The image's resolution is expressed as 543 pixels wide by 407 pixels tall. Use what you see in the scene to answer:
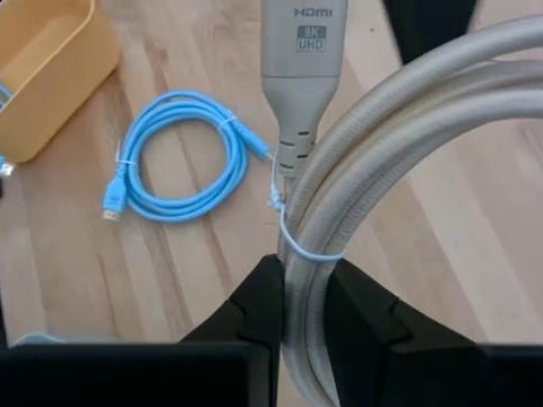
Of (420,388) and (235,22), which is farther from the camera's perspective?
(235,22)

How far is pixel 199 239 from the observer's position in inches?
13.79

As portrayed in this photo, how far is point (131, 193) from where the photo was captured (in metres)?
0.355

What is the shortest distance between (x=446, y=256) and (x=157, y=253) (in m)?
0.264

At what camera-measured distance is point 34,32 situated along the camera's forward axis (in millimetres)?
417

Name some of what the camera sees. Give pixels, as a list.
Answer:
- coiled HDMI cable (430, 135)

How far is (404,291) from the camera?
317 mm

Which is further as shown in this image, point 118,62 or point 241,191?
point 118,62

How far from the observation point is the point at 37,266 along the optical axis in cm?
36.3

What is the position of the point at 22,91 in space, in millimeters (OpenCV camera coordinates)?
(-223, -101, 317)

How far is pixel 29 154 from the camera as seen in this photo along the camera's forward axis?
37.4cm

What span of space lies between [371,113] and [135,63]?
0.394m

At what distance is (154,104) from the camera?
375 mm

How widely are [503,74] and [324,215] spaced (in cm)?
5.2

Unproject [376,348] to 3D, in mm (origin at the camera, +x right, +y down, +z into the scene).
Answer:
(18, 25, 62)

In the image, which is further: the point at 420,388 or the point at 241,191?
the point at 241,191

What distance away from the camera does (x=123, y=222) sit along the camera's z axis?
364mm

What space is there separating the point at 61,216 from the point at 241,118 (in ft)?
0.703
